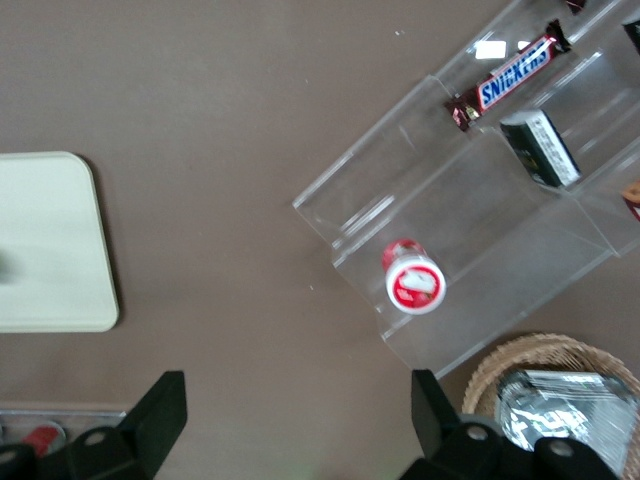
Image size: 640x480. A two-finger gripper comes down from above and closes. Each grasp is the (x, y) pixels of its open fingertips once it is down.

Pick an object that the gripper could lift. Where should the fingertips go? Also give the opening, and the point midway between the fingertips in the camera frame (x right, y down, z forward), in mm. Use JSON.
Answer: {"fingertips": [[377, 290], [446, 261]], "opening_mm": 76, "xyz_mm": [88, 36, 392]}

